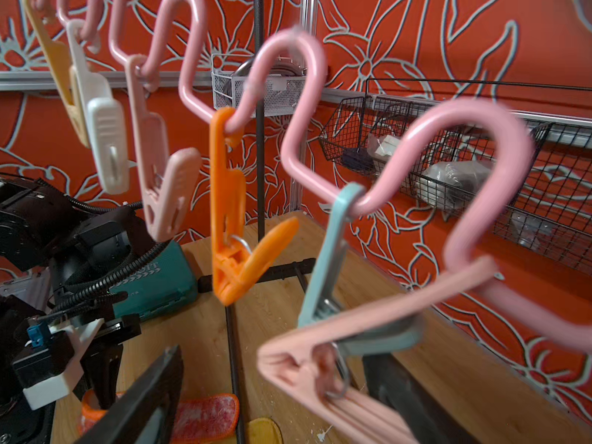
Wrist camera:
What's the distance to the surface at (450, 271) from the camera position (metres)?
0.071 metres
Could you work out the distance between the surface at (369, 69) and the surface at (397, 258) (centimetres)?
45.1 centimetres
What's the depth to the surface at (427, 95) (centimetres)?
53.4 centimetres
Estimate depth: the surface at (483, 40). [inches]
17.5 inches
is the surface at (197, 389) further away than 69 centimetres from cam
no
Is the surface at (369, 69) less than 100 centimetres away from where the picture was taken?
yes
